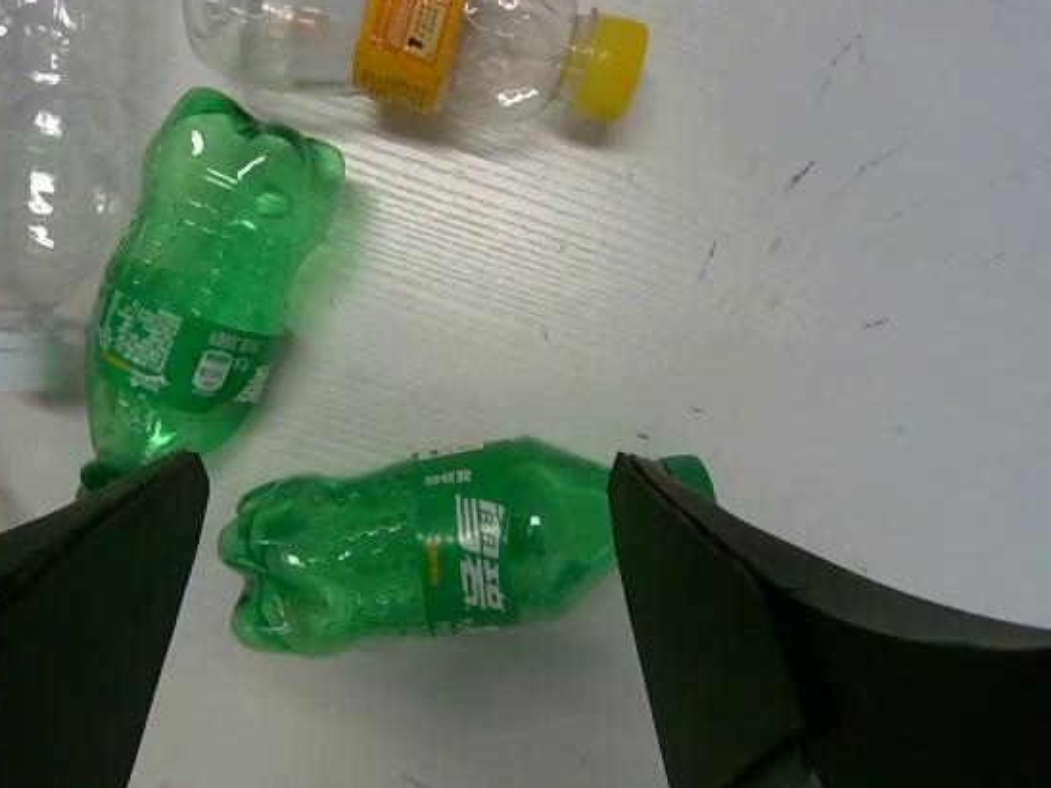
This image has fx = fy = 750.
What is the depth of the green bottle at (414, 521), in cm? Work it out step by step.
True span ≈ 5.5 cm
Opposite edges: (405, 461), (433, 633)
Span in the image = √((433 - 405)² + (633 - 461)²) = 174 px
Depth = focal length × true span / span in the image = 750 × 5.5 / 174 = 23.7 cm
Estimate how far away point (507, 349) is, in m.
0.28
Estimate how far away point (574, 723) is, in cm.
28.6
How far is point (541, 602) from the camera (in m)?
0.23
